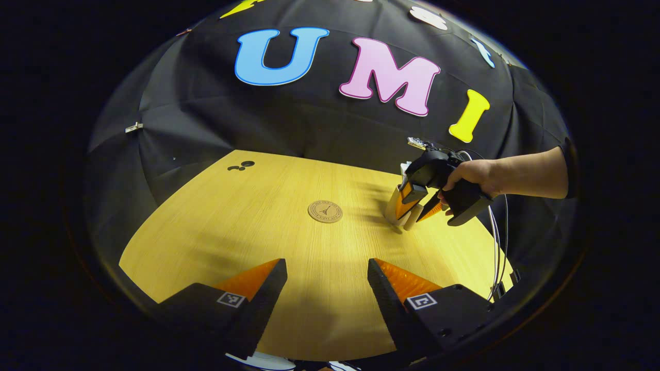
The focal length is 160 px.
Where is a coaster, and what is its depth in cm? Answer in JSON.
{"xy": [325, 211], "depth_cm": 42.5}
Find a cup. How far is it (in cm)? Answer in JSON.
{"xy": [390, 208], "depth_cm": 42.3}
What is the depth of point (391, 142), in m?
0.61
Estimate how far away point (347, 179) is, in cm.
60.9
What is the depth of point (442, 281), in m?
0.24
